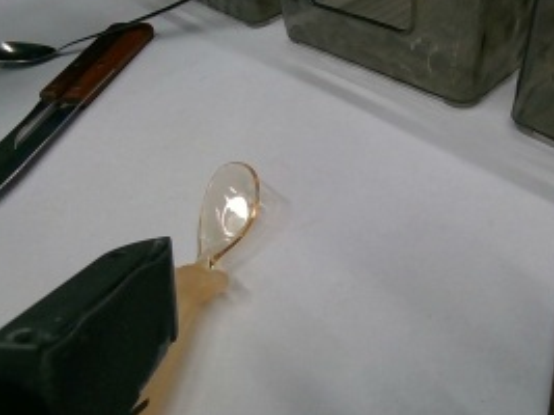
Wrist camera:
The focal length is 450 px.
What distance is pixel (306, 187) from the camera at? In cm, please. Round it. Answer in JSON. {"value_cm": 21}
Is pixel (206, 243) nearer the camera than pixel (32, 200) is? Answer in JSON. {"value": true}
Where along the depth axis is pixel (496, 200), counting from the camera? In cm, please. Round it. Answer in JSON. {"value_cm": 17}
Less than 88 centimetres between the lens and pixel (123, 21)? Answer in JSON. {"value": true}
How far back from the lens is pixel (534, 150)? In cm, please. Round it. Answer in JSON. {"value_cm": 19}
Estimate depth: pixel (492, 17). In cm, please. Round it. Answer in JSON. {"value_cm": 19}
